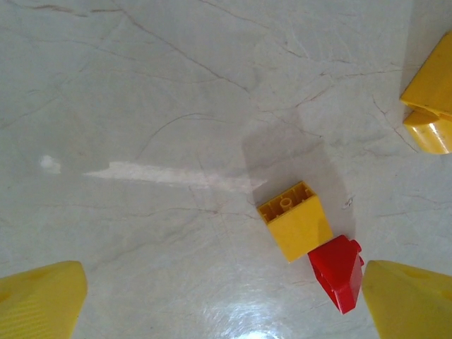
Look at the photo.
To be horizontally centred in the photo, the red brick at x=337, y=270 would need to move left.
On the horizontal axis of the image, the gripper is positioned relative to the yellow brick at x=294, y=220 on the left.
